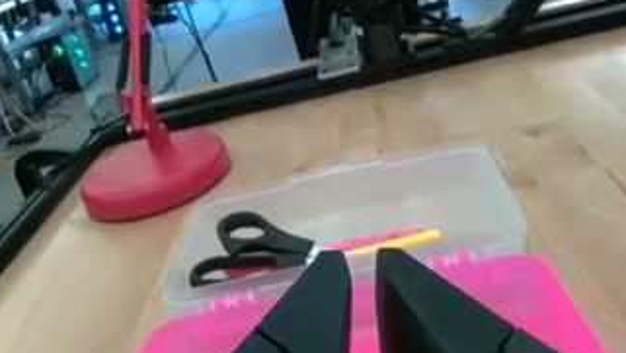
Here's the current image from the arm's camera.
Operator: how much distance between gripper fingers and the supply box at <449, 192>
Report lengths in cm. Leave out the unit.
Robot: 35.7
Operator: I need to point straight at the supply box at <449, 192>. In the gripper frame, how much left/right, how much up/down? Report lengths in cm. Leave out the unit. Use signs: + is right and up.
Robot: 9.7, -12.1
